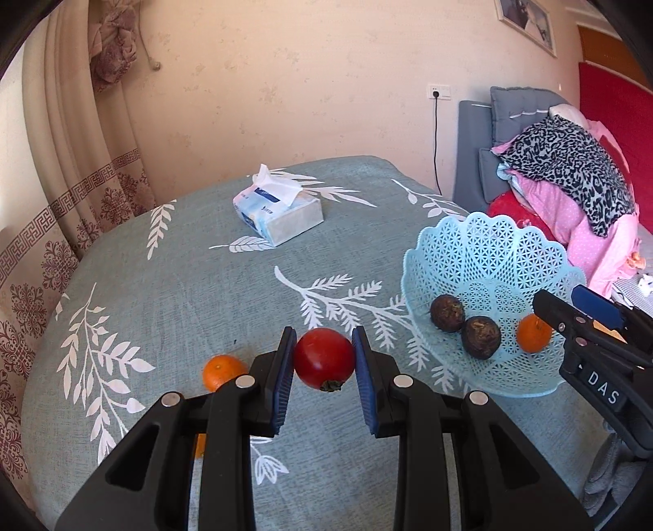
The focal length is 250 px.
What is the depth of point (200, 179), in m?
0.988
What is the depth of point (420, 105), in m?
1.068
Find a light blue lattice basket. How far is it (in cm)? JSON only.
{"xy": [481, 228], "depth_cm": 25.7}
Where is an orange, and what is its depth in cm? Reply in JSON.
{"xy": [532, 333], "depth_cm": 16.2}
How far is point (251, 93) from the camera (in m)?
0.839
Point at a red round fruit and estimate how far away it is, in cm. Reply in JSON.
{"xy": [324, 358], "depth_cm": 9.8}
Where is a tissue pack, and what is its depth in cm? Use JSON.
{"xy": [281, 208], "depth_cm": 33.1}
